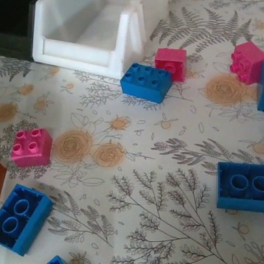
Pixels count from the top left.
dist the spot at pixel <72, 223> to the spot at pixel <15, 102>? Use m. around 0.176 meters
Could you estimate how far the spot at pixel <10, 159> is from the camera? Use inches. around 11.7 inches
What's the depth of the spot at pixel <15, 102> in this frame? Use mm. around 346 millimeters
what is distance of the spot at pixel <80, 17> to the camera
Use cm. around 38.9 centimeters
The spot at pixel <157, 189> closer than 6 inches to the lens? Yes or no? no
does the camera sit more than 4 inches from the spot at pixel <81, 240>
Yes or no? yes
